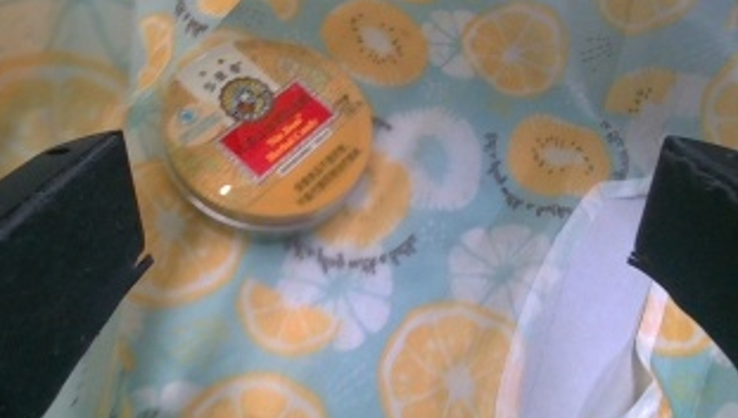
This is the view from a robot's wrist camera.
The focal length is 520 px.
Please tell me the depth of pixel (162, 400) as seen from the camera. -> roughly 148mm
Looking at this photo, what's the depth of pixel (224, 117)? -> roughly 166mm
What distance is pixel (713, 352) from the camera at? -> roughly 204mm
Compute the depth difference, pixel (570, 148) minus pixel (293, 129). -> roughly 53mm
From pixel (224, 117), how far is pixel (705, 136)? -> roughly 183mm
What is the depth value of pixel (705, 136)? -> roughly 204mm
